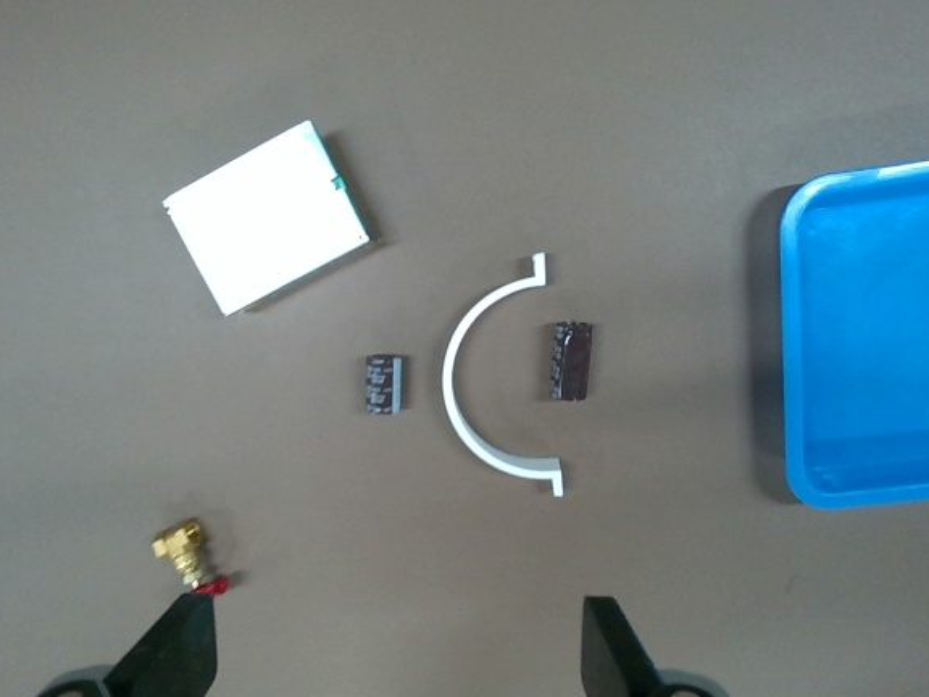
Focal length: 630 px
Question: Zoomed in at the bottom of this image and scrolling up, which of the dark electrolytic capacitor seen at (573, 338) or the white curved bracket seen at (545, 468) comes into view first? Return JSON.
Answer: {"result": "the white curved bracket"}

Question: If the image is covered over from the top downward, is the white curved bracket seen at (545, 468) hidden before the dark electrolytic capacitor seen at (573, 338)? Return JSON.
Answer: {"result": "no"}

